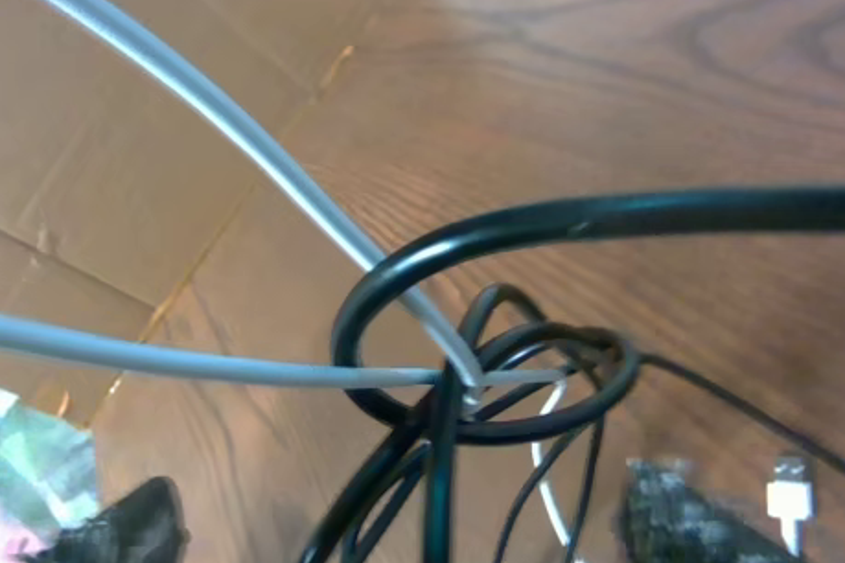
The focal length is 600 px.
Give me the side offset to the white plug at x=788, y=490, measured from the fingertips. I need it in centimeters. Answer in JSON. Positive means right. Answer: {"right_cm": 17.2}
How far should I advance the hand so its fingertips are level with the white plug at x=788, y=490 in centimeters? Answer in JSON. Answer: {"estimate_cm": 12.9}
